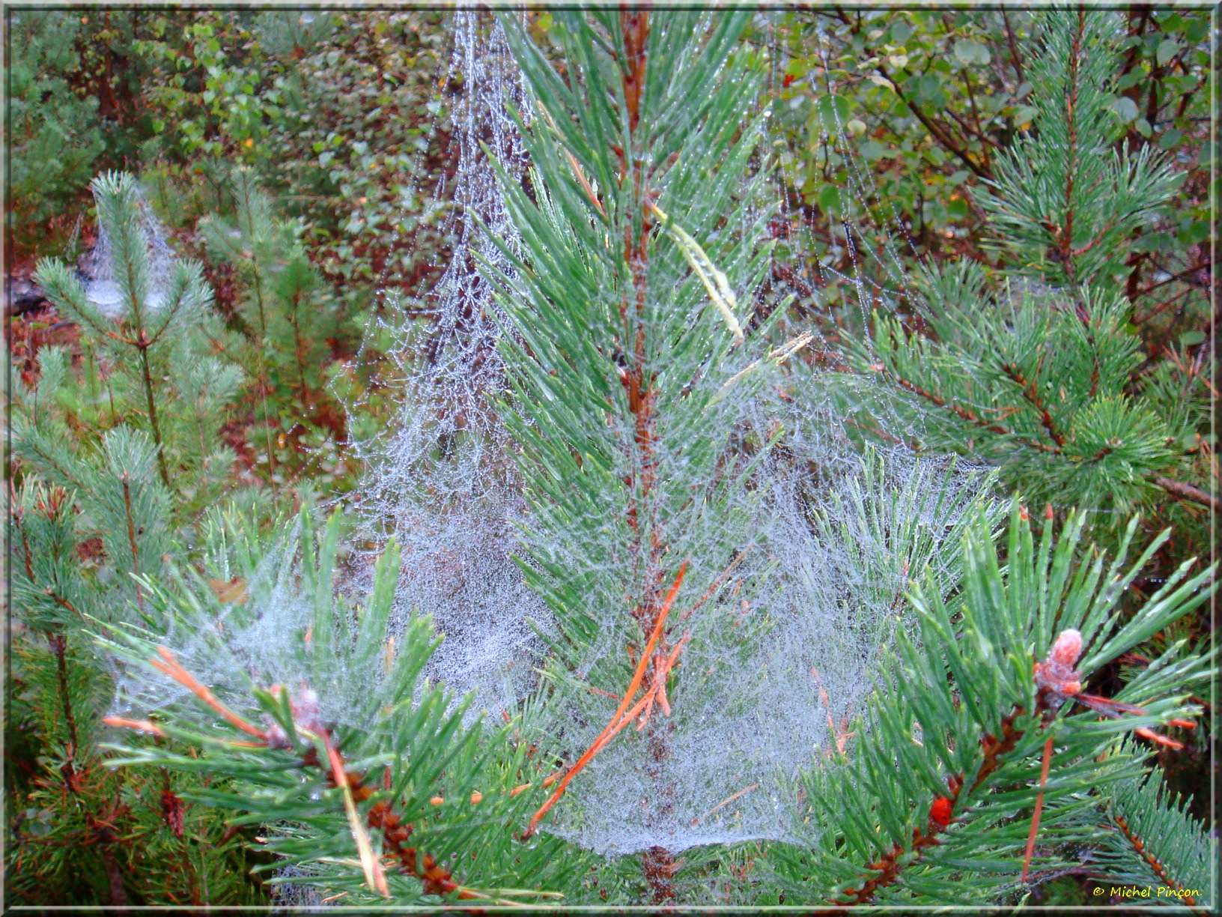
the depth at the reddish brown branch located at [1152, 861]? 0.333 m from the camera.
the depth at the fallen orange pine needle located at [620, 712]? 0.252 m from the camera.
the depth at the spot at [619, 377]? 0.232 m from the camera.
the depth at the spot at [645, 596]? 0.251 m from the camera.
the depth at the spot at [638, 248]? 0.221 m from the camera.
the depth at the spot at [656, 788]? 0.264 m from the camera.
